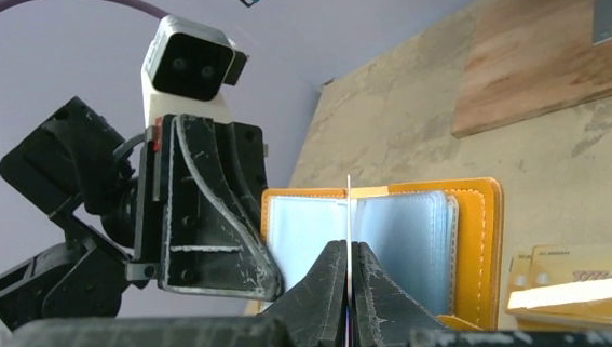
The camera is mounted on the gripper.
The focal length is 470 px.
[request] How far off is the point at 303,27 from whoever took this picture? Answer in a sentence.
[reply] The point at 303,27 appears at a camera distance of 887 millimetres.
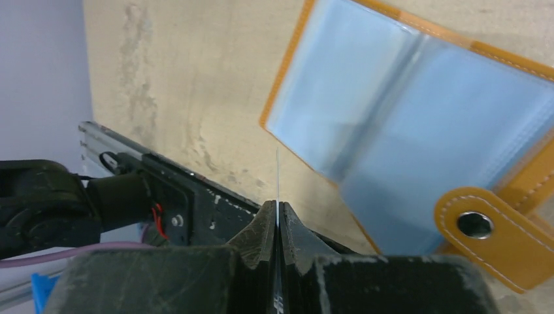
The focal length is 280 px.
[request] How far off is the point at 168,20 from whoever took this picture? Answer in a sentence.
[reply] The point at 168,20 appears at a camera distance of 290 millimetres.
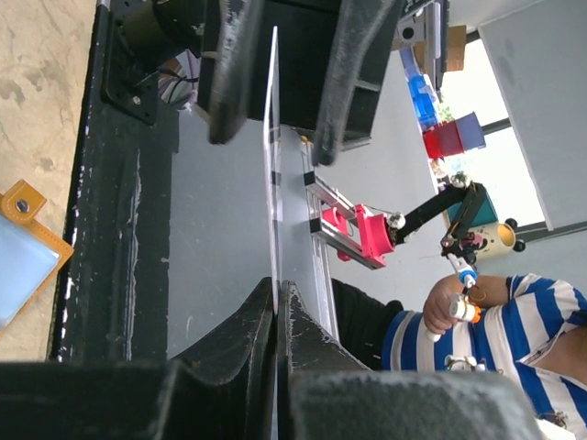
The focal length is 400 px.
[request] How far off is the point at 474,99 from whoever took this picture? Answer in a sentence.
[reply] The point at 474,99 appears at a camera distance of 2730 millimetres.
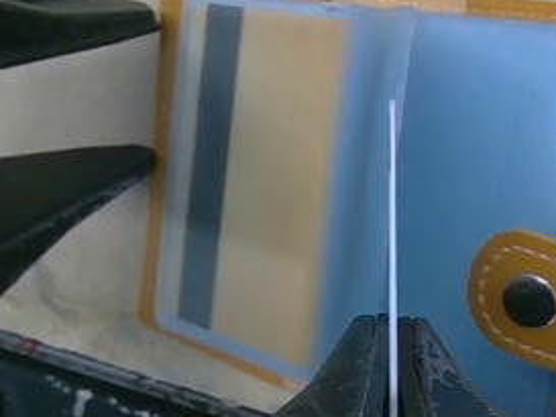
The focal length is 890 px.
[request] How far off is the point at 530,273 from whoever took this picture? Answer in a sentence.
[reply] The point at 530,273 appears at a camera distance of 143 millimetres.
